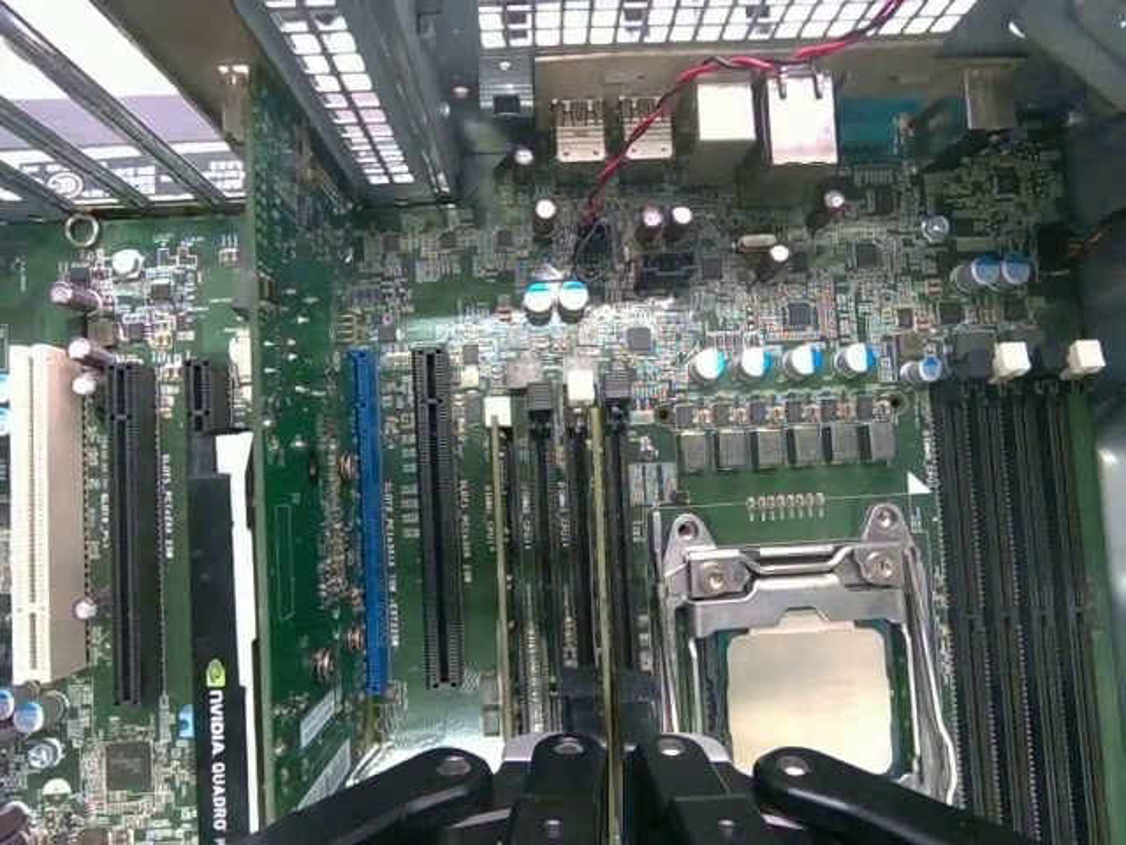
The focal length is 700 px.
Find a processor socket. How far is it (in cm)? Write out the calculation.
Position in the image: (801, 676)
Edge pixels: (727, 691), (891, 691)
Apparent span = 891 - 727 = 164 px
Real span ~ 4.4 cm
Distance = focal length * real span / apparent span = 700 * 4.4 / 164 = 18.8 cm
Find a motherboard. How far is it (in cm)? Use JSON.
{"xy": [792, 264], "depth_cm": 19.7}
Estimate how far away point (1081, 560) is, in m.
0.189
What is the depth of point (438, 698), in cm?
18.8
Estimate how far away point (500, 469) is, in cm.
18.5
